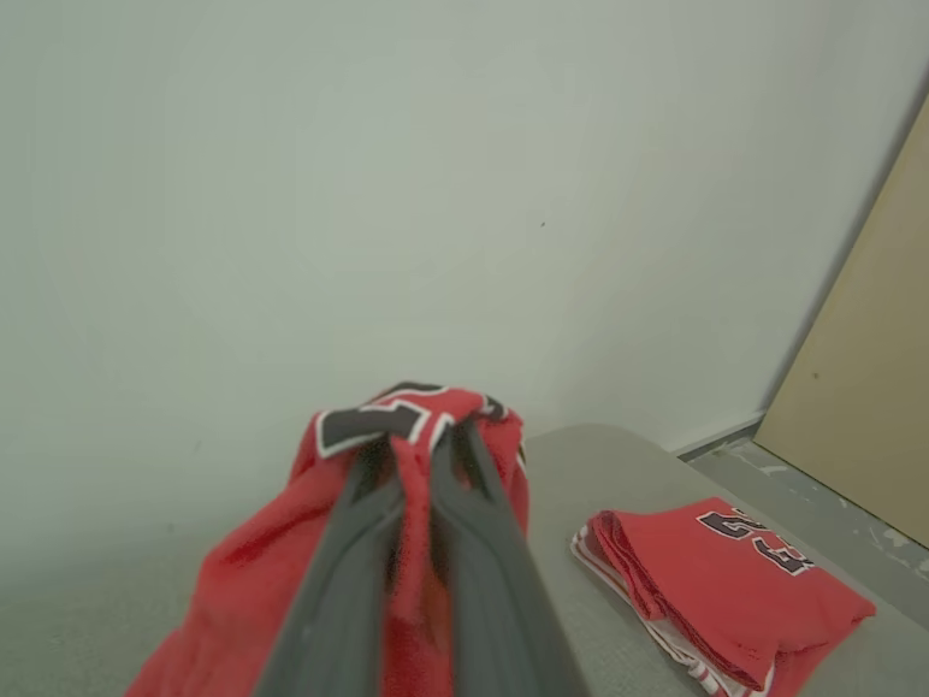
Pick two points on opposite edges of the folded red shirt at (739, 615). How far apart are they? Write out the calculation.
True size ~ 18.1 cm
Edge pixels: (610, 510), (811, 673)
Apparent size = sqrt((811 - 610)**2 + (673 - 510)**2) = 259 px
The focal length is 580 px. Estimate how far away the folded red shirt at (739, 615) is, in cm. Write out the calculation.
Distance = focal length * true size / apparent size = 580 * 18.1 / 259 = 40.5 cm
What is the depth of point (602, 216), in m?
0.723
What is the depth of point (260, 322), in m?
0.525
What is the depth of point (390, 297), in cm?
59.5
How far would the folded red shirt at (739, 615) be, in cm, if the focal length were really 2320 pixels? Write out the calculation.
Distance = focal length * true size / apparent size = 2320 * 18.1 / 259 = 162.1 cm
